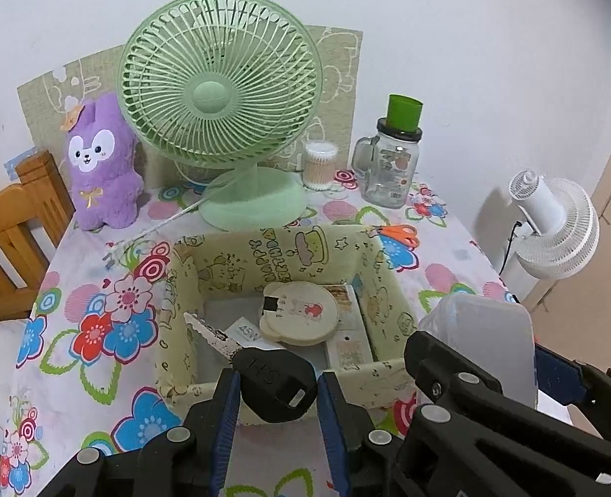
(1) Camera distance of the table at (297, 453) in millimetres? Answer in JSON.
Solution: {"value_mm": 223}
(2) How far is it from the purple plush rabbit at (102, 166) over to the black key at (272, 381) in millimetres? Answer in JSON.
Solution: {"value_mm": 436}
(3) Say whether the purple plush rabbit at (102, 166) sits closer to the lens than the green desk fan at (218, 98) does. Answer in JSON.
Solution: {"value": false}
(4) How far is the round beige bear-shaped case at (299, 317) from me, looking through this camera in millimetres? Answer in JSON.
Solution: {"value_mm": 282}
